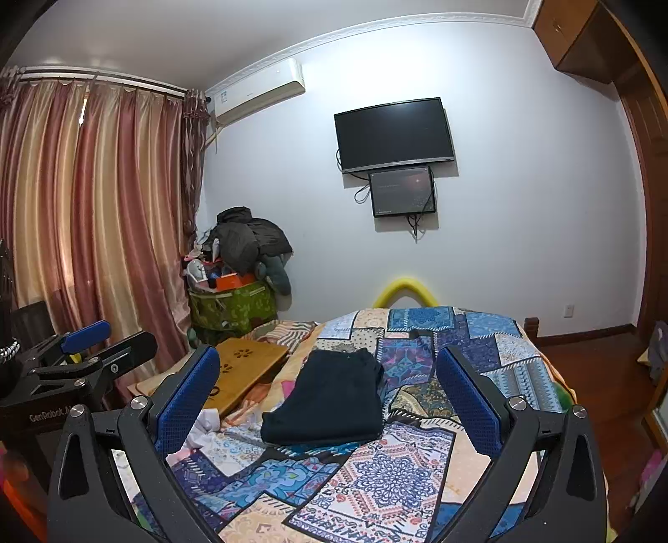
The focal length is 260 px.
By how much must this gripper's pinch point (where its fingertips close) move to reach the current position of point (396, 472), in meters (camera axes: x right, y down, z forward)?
(0.109, 0.273, 0.186)

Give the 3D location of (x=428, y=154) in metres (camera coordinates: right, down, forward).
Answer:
(0.594, -0.713, 1.309)

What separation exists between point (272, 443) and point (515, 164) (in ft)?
5.874

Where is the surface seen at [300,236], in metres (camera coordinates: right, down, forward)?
(-0.189, -0.290, 1.837)

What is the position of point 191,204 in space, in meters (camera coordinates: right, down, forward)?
(-1.136, -0.610, 1.905)

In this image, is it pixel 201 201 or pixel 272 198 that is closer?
pixel 272 198

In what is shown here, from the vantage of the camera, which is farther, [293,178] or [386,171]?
[293,178]

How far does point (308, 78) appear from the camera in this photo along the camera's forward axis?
59.07 inches

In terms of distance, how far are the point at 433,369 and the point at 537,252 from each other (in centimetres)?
123.8

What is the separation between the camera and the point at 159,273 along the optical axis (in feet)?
5.102

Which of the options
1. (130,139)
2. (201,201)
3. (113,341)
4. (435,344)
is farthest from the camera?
(201,201)

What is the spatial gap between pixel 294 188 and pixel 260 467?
1704mm

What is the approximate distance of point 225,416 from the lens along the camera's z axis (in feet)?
2.093

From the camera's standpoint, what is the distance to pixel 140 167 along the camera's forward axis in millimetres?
1411

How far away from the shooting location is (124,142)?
1228mm

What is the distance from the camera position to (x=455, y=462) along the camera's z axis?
0.326 metres

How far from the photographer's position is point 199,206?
205.5cm

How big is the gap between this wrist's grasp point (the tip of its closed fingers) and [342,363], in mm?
544

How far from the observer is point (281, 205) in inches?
72.19

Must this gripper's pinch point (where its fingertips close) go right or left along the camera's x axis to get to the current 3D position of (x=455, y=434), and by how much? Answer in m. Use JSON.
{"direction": "right", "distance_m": 0.251}

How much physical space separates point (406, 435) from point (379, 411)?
0.261ft

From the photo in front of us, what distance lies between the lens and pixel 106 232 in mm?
1189

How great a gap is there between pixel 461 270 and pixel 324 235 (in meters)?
0.937

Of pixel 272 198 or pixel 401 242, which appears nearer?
pixel 401 242

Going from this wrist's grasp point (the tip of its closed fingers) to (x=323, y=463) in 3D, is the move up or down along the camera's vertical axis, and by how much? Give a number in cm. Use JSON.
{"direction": "down", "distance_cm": 27.4}

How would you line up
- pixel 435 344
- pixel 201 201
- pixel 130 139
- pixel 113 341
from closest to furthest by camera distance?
pixel 435 344
pixel 113 341
pixel 130 139
pixel 201 201

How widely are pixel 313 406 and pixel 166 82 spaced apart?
2.545m
